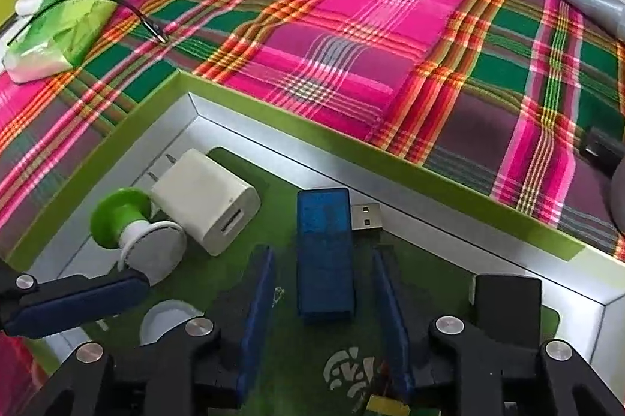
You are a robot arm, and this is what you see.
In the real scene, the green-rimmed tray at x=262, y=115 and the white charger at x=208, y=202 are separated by 0.05 m, point to point.
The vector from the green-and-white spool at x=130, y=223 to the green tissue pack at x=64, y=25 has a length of 0.23 m.
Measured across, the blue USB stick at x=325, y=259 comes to 0.02 m.
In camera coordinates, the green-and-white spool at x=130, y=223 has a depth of 0.14 m.
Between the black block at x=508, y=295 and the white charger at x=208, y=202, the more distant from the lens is the white charger.
